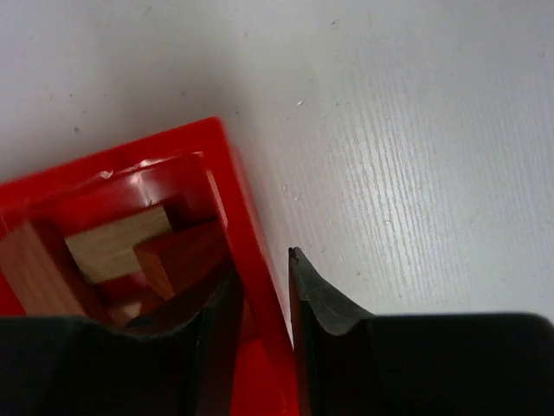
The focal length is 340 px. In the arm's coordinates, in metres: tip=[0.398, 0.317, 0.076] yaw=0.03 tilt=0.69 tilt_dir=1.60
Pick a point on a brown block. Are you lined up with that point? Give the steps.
Brown block: pixel (102, 253)
Spot straight below the gripper: (266, 254)
Offset right in the image ≈ -0.078 m
Offset up in the image ≈ -0.002 m
Image right, in the arm's axes = (cos(yaw), sin(yaw)) = (cos(0.03), sin(0.03)) = (1.000, 0.030)
Image up, in the arm's axes = (-sin(yaw), cos(yaw)) = (-0.030, 1.000)
Move = offset right × image right + offset up × image up = -0.078 × (1.000, 0.030) + (-0.002) × (-0.030, 1.000) = (-0.078, -0.004) m
Target = tip + move = (0.398, 0.317) + (-0.078, -0.004) = (0.320, 0.313) m
Length of the move = √((-0.078)² + (-0.004)²) = 0.078 m
Lined up (within 0.02 m)? 0.078 ≥ 0.02, so no
